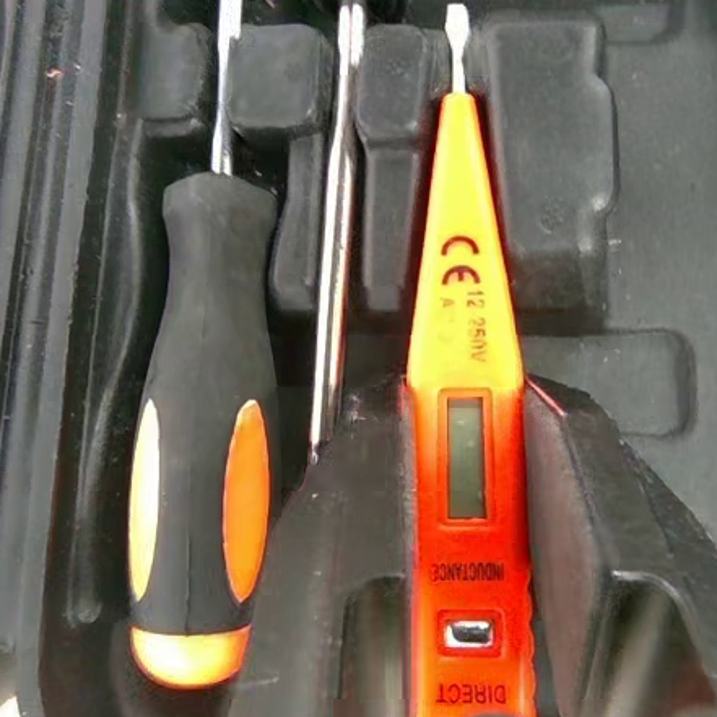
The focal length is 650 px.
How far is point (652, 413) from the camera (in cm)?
10.9
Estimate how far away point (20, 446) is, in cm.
10.0
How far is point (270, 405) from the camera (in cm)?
10.7
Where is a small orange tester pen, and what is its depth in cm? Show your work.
Position in the image: (464, 363)
Edges: (406, 370), (522, 368)
Apparent span = sqrt((522 - 406)^2 + (370 - 368)^2) = 116 px
Physical span ≈ 1.6 cm
Depth = focal length * physical span / apparent span = 650 * 1.6 / 116 = 9.0 cm
